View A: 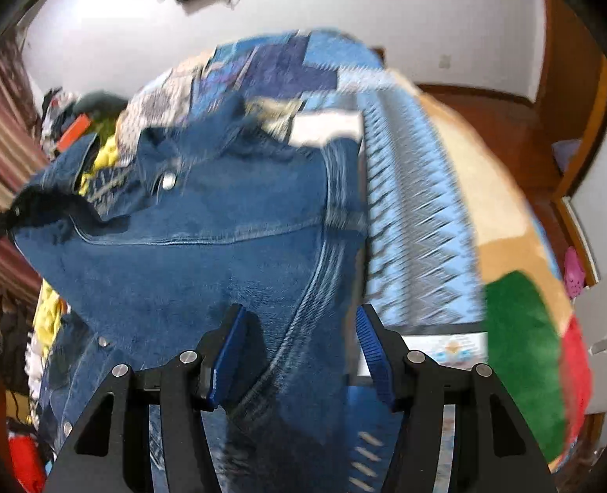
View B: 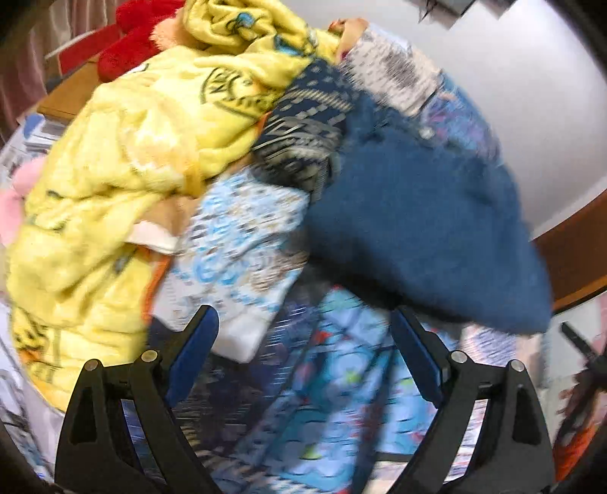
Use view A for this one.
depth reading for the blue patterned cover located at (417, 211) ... 174 millimetres
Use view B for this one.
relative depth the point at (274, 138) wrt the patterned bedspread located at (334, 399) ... 57 millimetres
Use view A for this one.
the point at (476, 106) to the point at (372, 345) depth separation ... 964 millimetres
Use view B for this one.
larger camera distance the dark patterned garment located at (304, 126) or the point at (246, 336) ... the dark patterned garment located at (304, 126)
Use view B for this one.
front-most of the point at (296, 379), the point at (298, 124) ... the point at (296, 379)
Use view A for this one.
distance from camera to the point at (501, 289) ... 122 millimetres
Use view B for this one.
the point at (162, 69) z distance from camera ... 179 millimetres
